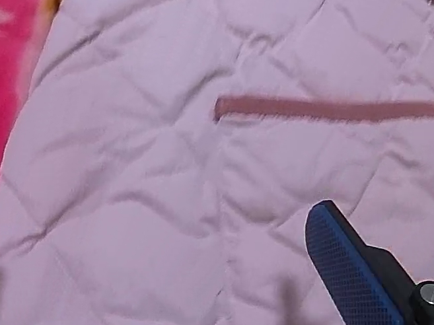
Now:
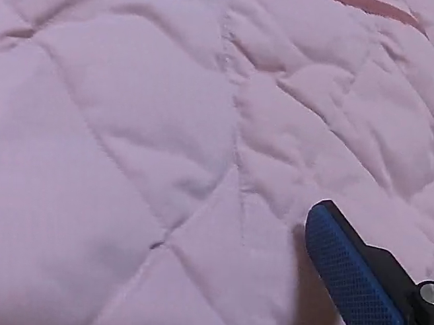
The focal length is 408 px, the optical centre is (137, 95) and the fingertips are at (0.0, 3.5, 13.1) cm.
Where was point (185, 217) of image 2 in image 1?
out of view
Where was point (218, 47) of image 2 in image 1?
[211, 210]
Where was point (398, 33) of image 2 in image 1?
[410, 135]
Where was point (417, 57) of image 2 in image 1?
[431, 156]
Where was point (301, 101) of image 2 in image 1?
[291, 247]
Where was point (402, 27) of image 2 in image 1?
[416, 125]
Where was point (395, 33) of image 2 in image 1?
[406, 137]
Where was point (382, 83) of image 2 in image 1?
[388, 202]
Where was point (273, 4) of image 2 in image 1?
[265, 154]
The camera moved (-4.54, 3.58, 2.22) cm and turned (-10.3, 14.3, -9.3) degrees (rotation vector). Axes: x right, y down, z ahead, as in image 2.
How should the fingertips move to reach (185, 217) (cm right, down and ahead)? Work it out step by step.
In image 1: out of view, so can't triangulate
Depth by eye ≈ 10.4 cm
Right of the camera = (x − centre x) × depth ÷ focal length = (185 − 137) × 10.4 ÷ 408 = 1.2 cm
Down from the camera = (y − centre y) × depth ÷ focal length = (217 − 95) × 10.4 ÷ 408 = 3.1 cm
From the fingertips = (right, down, depth) − fingertips = (1.2, 3.1, 10.4) − (0.0, 3.5, 13.1) = (1.2, -0.4, -2.7) cm
Would the fingertips close on that exact spot? maybe
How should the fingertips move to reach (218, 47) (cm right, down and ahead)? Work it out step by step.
In image 1: (211, 210)
Lens distortion: small
With the camera's turn undone = (211, 210) rotated by (10.3, -14.3, 9.3) degrees = (95, 135)
Shift in x = 95 − 218 = -123 px
Pixels from centre = 95 − 137 = -42 px
Depth = (focal length × move right − pixels from centre × move ahead) ÷ shift = (408 × (-4.54) − (-42) × 2.22) ÷ (-123) = (-1852.32 − (-93.24)) ÷ (-123) = -1759.08 ÷ (-123) = 14.3 cm
Right of the camera = (x − centre x) × depth ÷ focal length = (218 − 137) × 14.3 ÷ 408 = 2.8 cm
Down from the camera = (y − centre y) × depth ÷ focal length = (47 − 95) × 14.3 ÷ 408 = -1.7 cm
From the fingertips = (right, down, depth) − fingertips = (2.8, -1.7, 14.3) − (0.0, 3.5, 13.1) = (2.8, -5.2, 1.2) cm
Would the fingertips close on that exact spot? no
